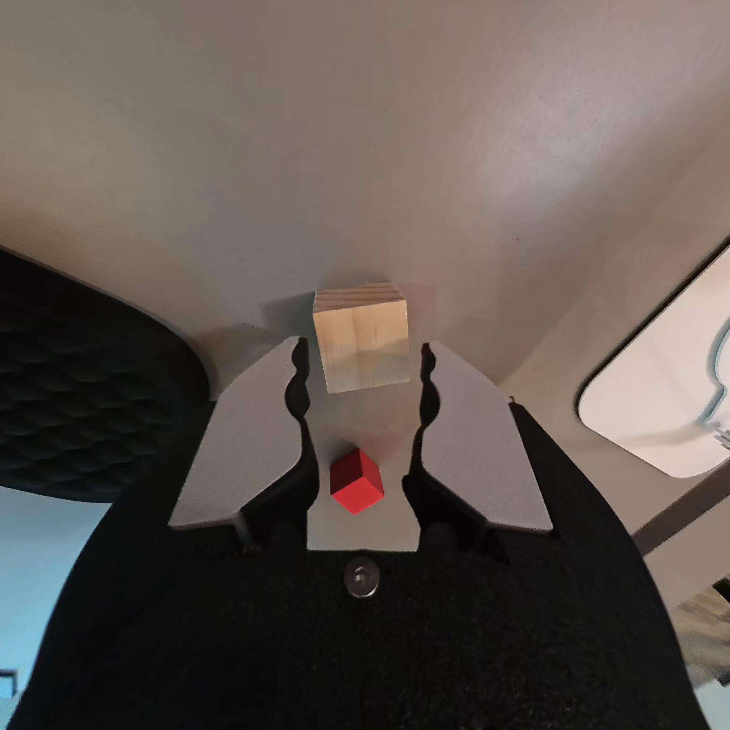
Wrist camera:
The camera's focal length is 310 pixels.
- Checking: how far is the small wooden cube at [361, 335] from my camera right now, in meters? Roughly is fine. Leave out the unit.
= 0.13
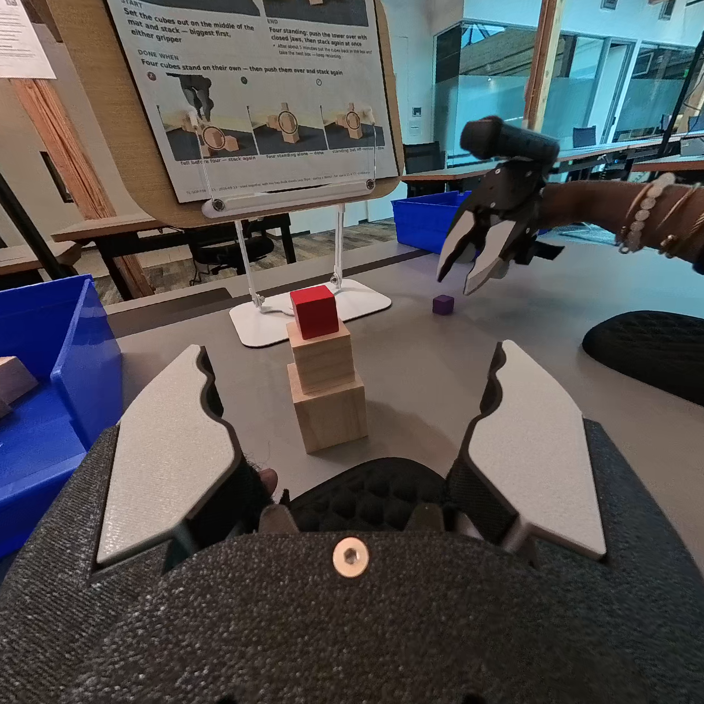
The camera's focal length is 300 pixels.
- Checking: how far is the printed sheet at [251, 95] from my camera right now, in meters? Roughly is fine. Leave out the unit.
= 0.32
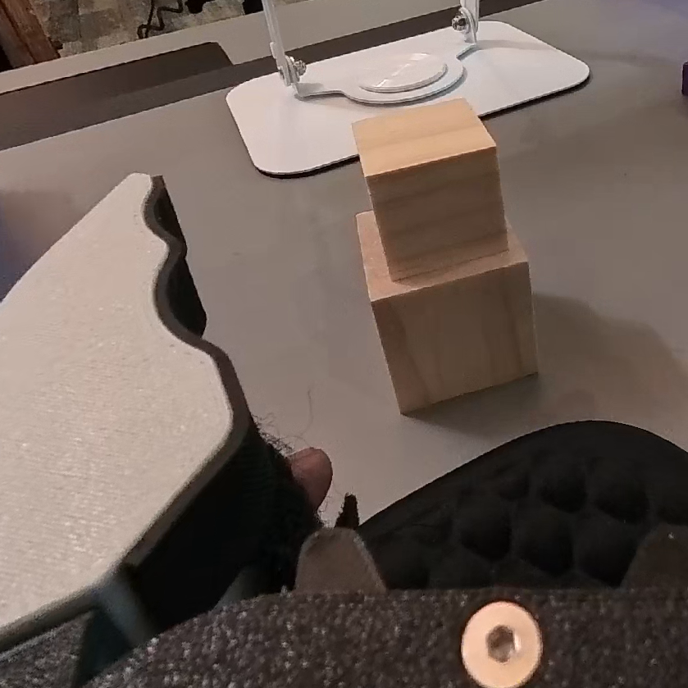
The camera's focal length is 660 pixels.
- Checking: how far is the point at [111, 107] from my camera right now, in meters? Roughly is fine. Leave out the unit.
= 0.52
